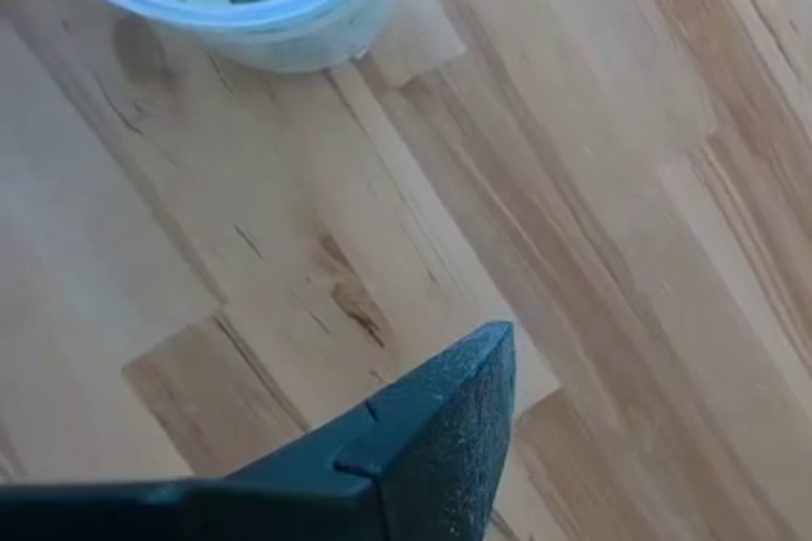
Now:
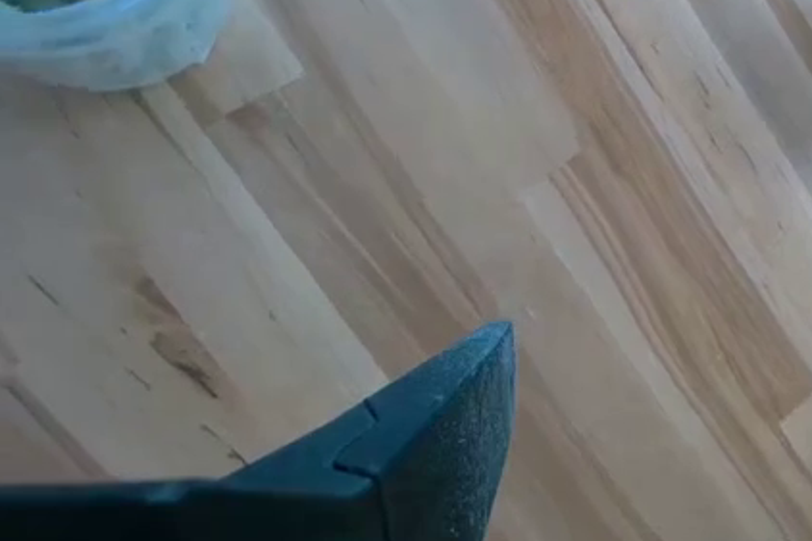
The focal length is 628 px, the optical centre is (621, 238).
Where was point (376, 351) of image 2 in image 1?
[520, 312]
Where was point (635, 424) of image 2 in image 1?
[763, 402]
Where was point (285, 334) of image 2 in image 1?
[442, 292]
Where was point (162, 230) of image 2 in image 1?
[341, 191]
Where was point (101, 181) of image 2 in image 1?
[292, 146]
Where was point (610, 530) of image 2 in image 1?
[734, 504]
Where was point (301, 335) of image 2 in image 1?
[455, 294]
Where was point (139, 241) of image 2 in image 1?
[322, 201]
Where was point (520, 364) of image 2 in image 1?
[653, 335]
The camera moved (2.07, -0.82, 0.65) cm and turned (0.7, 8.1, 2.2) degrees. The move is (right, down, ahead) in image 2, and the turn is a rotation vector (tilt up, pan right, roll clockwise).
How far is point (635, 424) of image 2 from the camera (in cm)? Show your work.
Match in image 1: (763, 402)
Lens distortion: small
Without the rotation = (763, 402) rotated by (-0.7, -8.1, -2.2) degrees = (678, 403)
Parallax in x = 678 - 635 = 43 px
Pixels from centre = 678 - 621 = 57 px
Depth = (focal length · move right - pixels from centre · move ahead) / parallax = (628 · 2.07 - 57 · 0.65) / 43 = (1299.96 - 37.05) / 43 = 1262.91 / 43 = 29.4 cm
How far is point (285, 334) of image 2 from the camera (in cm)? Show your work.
Match in image 1: (442, 292)
Lens distortion: small
Without the rotation = (442, 292) rotated by (-0.7, -8.1, -2.2) degrees = (344, 312)
Parallax in x = 344 - 285 = 59 px
Pixels from centre = 344 - 621 = -277 px
Depth = (focal length · move right - pixels from centre · move ahead) / parallax = (628 · 2.07 - (-277) · 0.65) / 59 = (1299.96 - (-180.05)) / 59 = 1480.01 / 59 = 25.1 cm
